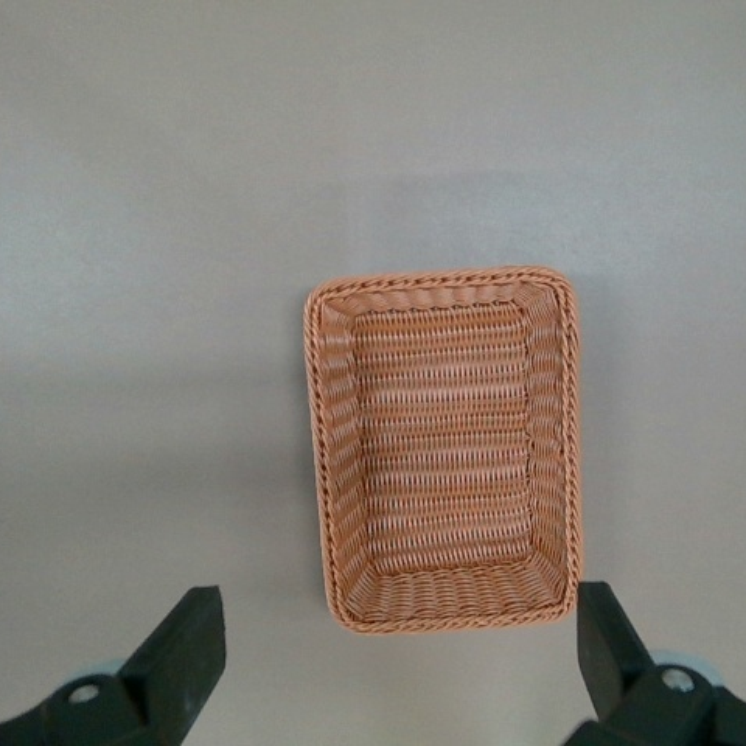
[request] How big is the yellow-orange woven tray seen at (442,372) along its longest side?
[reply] 34.1cm.
